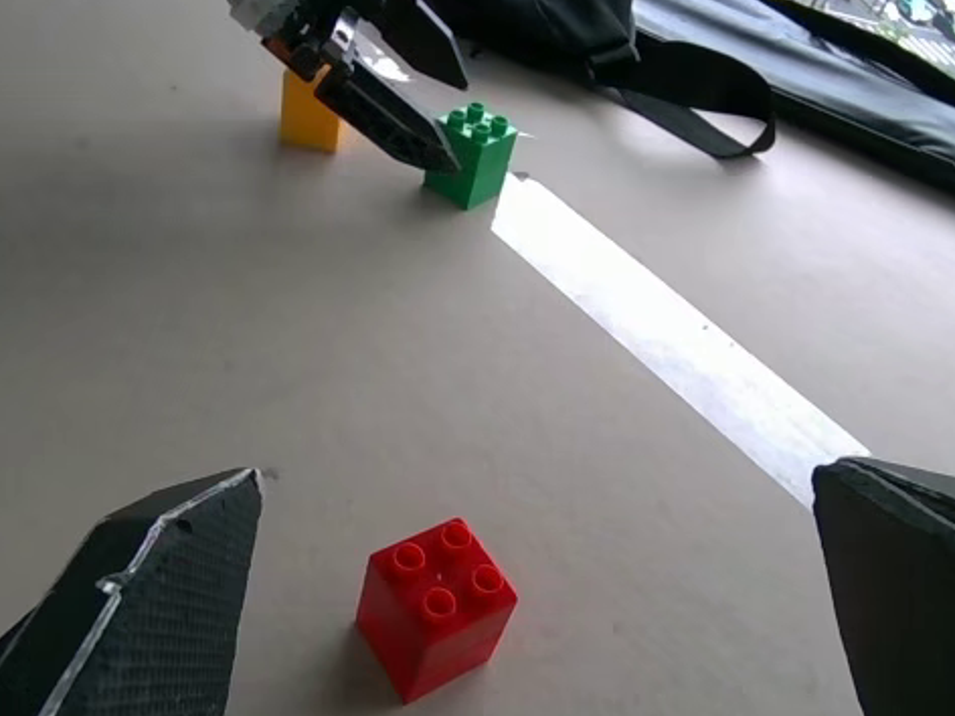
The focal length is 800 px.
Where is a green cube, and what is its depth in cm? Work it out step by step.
Location: (474, 154)
Endpoints: (456, 204), (483, 107)
Span in pixels = sqrt((483 - 456)**2 + (204 - 107)**2) = 101 px
Physical span ~ 4.8 cm
Depth = focal length * physical span / span in pixels = 800 * 4.8 / 101 = 38.0 cm
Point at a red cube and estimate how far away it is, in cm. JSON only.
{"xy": [438, 611], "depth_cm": 19.7}
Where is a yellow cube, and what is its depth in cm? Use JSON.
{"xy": [312, 114], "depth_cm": 39.4}
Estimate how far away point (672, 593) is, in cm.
25.5
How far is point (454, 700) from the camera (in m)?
0.215
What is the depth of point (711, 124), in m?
0.557
